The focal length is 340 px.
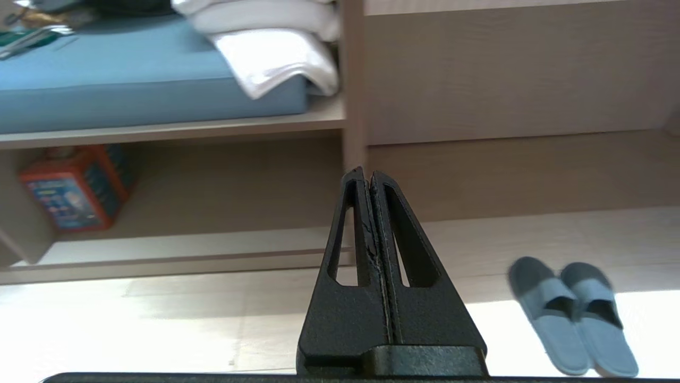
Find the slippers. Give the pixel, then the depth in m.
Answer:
[553, 308], 0.751 m

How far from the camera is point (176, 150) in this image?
1.159 m

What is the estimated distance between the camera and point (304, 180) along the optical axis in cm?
102.4

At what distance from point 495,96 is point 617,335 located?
2.523 ft

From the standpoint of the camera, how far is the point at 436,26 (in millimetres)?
1006

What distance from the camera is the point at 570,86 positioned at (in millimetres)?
1136

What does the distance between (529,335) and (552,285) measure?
12.0 cm

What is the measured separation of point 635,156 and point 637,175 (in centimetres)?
10.3

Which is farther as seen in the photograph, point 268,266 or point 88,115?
point 268,266

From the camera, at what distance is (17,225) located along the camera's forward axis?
31.28 inches

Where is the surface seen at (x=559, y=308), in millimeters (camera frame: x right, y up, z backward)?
(477, -256, -749)

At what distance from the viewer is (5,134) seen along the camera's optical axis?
61.9cm

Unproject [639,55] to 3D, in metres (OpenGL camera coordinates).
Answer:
(0.941, 0.434, -1.075)

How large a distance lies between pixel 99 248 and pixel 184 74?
57.0 centimetres

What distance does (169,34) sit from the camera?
0.701 meters

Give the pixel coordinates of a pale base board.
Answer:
[186,246]

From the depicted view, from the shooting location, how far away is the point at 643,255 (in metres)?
0.869

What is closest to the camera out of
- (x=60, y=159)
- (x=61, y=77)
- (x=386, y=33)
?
(x=61, y=77)

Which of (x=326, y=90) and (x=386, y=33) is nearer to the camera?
(x=326, y=90)
